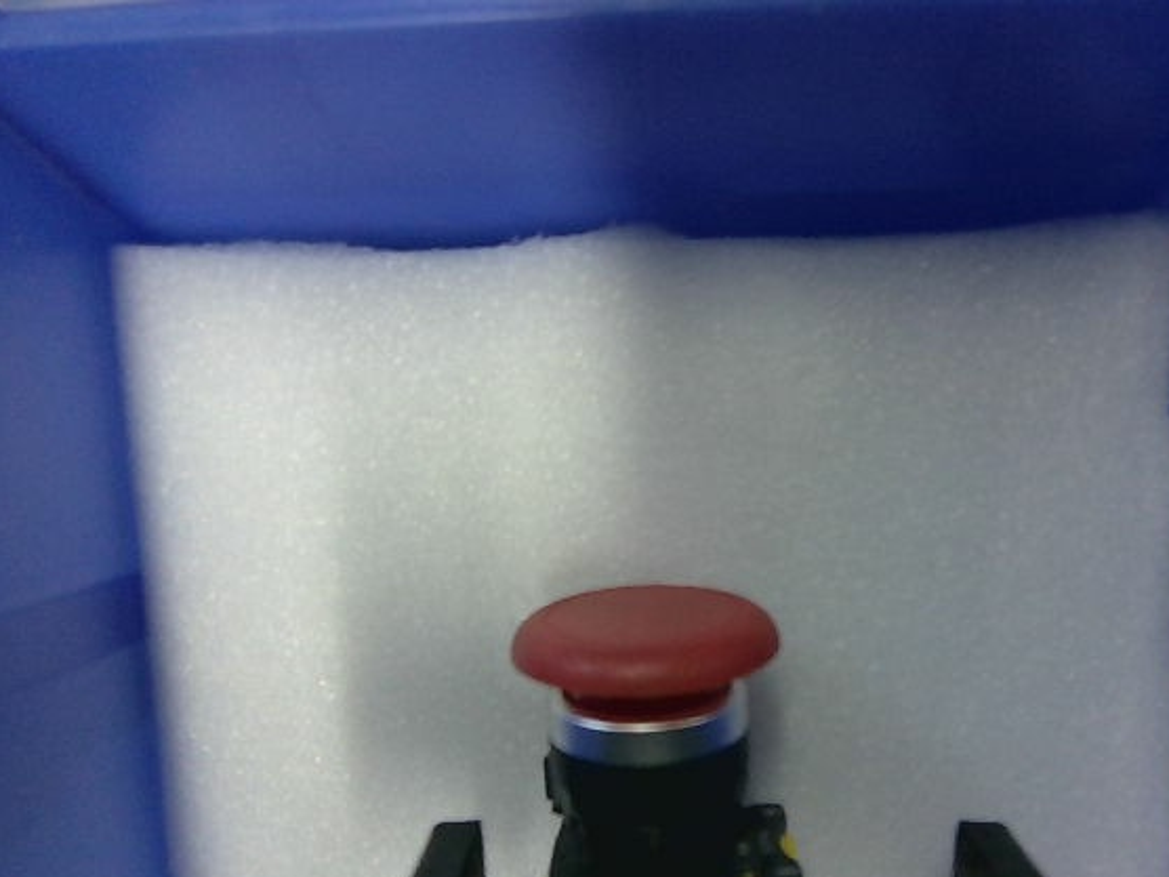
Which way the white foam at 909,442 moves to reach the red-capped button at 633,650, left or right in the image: left.
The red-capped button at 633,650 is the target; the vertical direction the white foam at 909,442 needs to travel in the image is down.
